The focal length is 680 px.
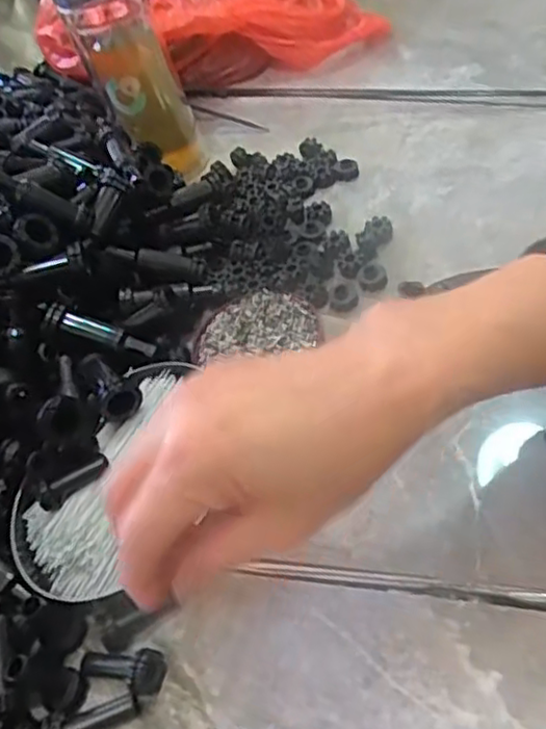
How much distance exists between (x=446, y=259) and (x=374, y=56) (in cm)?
30.0

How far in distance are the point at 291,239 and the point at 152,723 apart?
30.2cm

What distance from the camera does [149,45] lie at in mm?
518

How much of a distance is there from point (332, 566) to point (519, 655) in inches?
3.65

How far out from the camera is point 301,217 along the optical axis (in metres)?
0.500

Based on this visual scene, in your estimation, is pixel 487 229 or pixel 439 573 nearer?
pixel 439 573

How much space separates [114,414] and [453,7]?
0.542 m

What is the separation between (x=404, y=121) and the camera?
0.564 m

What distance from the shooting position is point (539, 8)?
0.632 metres

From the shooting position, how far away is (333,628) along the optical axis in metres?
0.320

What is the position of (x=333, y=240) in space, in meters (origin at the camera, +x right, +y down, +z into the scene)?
(0.042, -0.087, 0.471)

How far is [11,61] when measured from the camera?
0.768 meters

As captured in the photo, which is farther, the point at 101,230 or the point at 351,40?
the point at 351,40

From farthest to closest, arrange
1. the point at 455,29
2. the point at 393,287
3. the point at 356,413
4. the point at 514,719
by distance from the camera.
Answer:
the point at 455,29 → the point at 393,287 → the point at 514,719 → the point at 356,413

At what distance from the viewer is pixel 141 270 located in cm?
46.9

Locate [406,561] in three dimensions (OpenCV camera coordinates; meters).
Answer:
(0.064, 0.093, 0.329)

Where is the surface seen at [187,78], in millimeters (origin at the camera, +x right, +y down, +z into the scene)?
(-82, -276, 648)

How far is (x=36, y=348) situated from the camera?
41.7cm

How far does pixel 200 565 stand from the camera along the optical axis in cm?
27.7

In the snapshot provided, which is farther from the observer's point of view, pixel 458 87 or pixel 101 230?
pixel 458 87

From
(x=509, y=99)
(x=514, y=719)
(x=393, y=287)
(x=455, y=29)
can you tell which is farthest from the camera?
(x=455, y=29)

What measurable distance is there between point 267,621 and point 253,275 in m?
0.226

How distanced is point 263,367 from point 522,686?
169mm
